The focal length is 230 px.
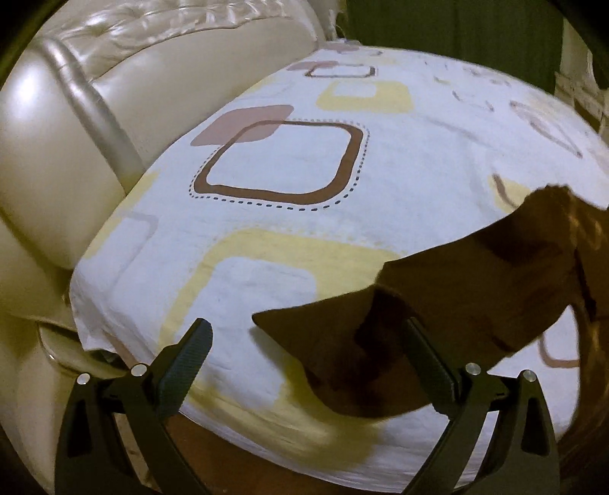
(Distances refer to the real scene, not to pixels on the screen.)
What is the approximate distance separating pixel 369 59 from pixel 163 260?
1.066m

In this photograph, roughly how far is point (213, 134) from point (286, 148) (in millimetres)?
203

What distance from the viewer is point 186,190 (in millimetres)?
309

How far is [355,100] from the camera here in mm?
413

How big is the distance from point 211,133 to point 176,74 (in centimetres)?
23.1

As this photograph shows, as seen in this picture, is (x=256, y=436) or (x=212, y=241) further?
(x=212, y=241)

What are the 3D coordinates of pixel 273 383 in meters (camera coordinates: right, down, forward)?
(-0.024, 0.096, 0.152)

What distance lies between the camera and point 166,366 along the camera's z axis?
67mm

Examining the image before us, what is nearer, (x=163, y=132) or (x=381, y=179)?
(x=381, y=179)

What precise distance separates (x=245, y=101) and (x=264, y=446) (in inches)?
27.24

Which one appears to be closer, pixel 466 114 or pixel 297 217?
pixel 297 217

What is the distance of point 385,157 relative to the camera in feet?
0.915

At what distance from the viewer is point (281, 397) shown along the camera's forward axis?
0.147 m

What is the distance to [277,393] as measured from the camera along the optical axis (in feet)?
0.487

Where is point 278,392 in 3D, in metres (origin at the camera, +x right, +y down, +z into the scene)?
(-0.021, 0.101, 0.149)

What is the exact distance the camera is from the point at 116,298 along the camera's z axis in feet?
0.700

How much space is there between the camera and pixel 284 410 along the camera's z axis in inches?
5.64

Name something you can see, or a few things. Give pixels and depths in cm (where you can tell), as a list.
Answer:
- sheet (286,160): 30.6 cm
- dark green wall (456,23)
- cream tufted leather headboard (76,114)
